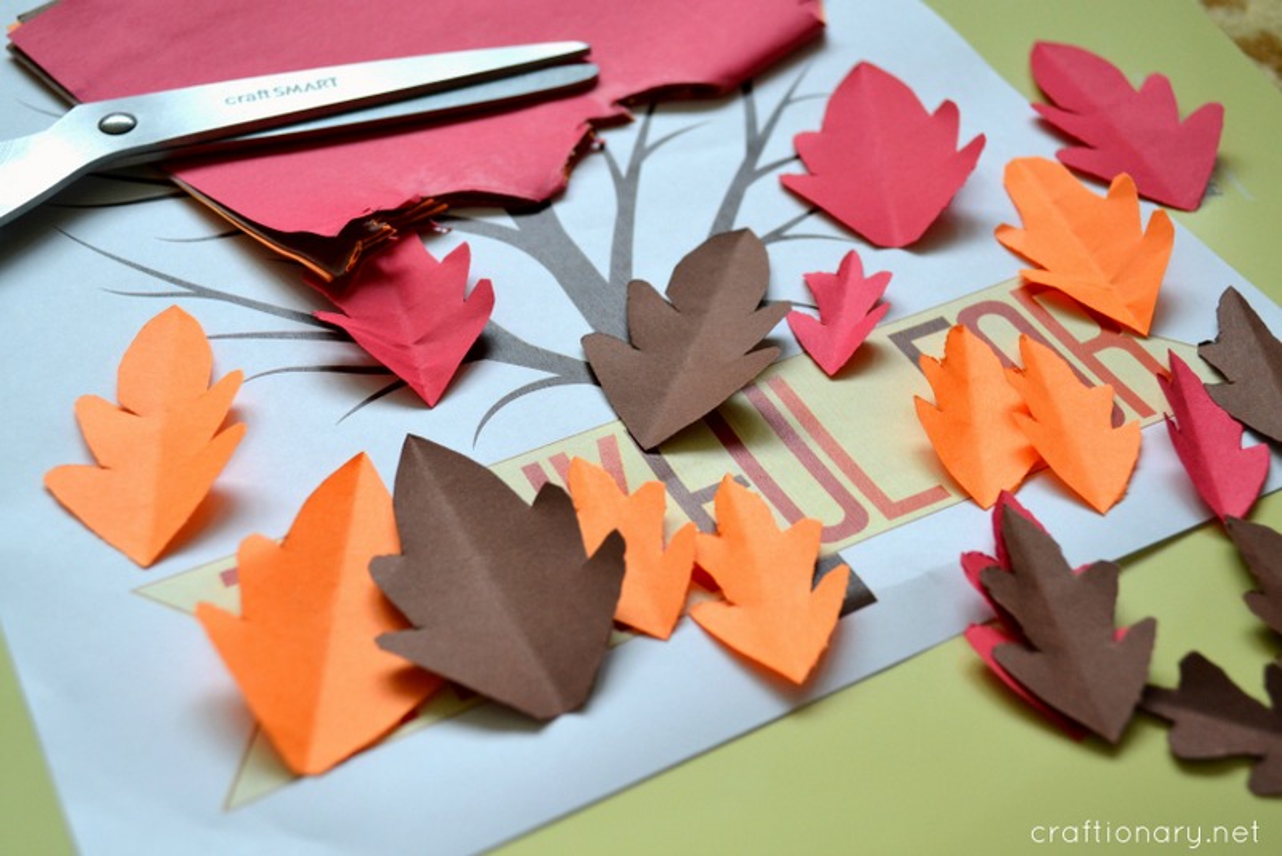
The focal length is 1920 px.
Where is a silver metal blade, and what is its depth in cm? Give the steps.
Position in the image: (420, 108)
Edge pixels: (177, 153), (593, 72)
Span in pixels = √((593 - 177)² + (153 - 72)²) = 424 px
Physical span ≈ 8.6 cm
Depth = focal length · physical span / span in pixels = 1920 · 8.6 / 424 = 38.9 cm
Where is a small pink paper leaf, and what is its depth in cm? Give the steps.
Position in the image: (883, 159)
Edge pixels: (797, 135), (965, 181)
Span in pixels = √((965 - 797)² + (181 - 135)²) = 174 px
Physical span ≈ 3.5 cm
Depth = focal length · physical span / span in pixels = 1920 · 3.5 / 174 = 38.6 cm
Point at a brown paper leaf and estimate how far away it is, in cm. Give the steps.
Position in the image: (495, 584)
Edge pixels: (403, 449), (585, 699)
Span in pixels = √((585 - 403)² + (699 - 449)²) = 309 px
Physical span ≈ 5.0 cm
Depth = focal length · physical span / span in pixels = 1920 · 5.0 / 309 = 31.1 cm
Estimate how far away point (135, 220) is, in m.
0.372
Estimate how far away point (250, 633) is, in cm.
30.4
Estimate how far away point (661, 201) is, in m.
0.387
